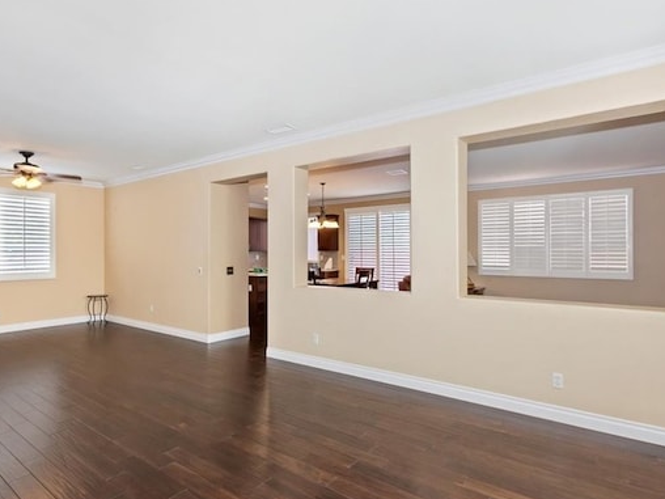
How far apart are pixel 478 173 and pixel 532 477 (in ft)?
18.0

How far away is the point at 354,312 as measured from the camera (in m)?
4.54

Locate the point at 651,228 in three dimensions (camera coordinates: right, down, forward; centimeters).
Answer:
(500, -33, 674)

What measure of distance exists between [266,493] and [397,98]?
333 centimetres

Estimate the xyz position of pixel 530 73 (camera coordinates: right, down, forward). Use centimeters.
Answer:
(158, -140, 337)

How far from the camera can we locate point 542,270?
7.58 metres

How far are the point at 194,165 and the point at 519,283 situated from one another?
6.20 metres

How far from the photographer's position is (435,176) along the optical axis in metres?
3.98

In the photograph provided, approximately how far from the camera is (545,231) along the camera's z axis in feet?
24.8

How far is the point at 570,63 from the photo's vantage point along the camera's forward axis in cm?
321

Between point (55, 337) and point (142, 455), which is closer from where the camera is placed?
point (142, 455)

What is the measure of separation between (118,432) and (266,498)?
1451 millimetres

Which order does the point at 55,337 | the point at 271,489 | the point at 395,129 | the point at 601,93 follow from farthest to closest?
the point at 55,337 → the point at 395,129 → the point at 601,93 → the point at 271,489

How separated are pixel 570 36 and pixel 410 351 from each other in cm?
289

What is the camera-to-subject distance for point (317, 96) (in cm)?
367

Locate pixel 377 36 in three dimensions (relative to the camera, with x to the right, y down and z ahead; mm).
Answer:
(289, -1394, 2685)

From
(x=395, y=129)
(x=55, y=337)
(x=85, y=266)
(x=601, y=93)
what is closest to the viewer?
(x=601, y=93)

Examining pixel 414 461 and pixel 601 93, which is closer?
pixel 414 461

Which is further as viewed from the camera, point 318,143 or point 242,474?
point 318,143

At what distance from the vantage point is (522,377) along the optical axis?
3.56 m

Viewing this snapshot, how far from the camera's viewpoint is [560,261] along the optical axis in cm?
740

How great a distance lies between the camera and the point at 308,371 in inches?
183

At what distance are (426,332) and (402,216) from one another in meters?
5.53
